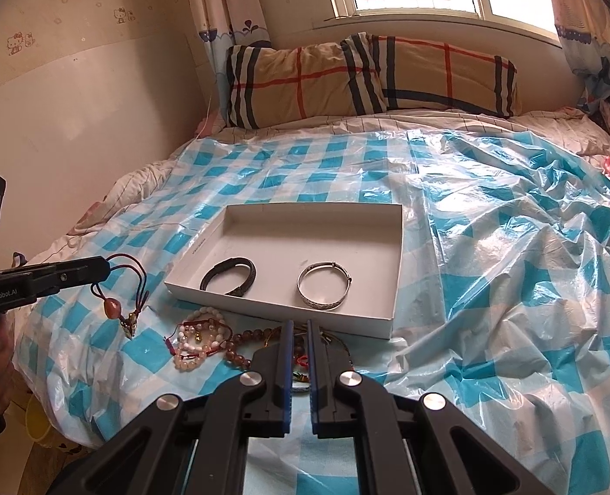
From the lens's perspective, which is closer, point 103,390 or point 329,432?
point 329,432

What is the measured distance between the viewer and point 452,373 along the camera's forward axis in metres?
0.188

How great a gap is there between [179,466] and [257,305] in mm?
223

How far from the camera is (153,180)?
0.760 meters

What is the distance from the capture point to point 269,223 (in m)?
0.430

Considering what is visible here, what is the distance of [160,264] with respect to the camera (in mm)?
409

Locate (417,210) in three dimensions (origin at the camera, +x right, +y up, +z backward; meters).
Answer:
(0.164, 0.056, -0.365)

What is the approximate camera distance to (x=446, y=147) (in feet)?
1.903

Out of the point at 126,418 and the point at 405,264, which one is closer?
the point at 126,418

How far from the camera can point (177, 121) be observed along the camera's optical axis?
1.077 m

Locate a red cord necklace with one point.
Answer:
(125,290)

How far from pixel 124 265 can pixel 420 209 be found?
510 millimetres

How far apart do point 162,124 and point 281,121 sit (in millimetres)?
557

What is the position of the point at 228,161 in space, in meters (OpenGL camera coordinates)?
(-0.236, 0.272, -0.783)

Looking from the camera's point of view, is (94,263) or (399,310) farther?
(399,310)

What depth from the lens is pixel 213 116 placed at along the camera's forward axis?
1.044 meters

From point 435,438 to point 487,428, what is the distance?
14.8 cm

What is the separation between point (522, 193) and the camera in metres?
0.340
